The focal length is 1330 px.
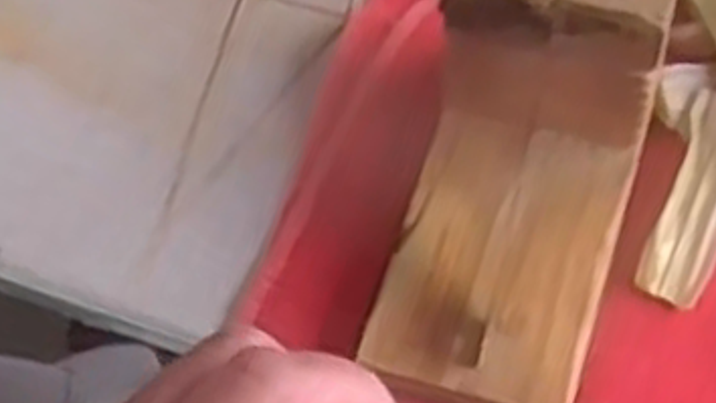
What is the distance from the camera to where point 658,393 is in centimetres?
37.1

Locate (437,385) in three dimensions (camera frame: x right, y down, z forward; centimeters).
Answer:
(2.2, 5.1, 36.3)

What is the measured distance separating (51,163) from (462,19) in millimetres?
150

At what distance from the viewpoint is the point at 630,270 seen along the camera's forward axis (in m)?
0.389

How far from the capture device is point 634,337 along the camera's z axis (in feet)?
1.248

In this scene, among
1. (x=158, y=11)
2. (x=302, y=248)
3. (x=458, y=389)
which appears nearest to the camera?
(x=458, y=389)

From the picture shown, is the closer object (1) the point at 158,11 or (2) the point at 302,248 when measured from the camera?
(2) the point at 302,248

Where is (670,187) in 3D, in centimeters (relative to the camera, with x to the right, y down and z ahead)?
(9.3, -0.4, 39.4)

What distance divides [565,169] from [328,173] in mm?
73

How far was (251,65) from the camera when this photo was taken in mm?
443

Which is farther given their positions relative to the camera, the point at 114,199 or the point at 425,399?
the point at 114,199

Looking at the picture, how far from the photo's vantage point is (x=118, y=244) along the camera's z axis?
0.414 m

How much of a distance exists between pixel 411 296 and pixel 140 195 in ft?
0.328

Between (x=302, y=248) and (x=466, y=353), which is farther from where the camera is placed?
(x=302, y=248)

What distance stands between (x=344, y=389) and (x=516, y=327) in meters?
0.131

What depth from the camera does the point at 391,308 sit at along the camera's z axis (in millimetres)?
374

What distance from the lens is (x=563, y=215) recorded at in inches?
15.12

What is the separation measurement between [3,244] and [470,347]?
0.153m

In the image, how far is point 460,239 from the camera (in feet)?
1.257

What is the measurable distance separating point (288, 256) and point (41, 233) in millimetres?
80

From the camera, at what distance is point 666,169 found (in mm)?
397

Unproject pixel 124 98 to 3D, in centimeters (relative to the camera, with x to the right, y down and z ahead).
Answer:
(-7.7, -3.4, 44.3)

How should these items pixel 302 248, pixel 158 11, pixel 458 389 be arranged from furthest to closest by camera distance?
1. pixel 158 11
2. pixel 302 248
3. pixel 458 389
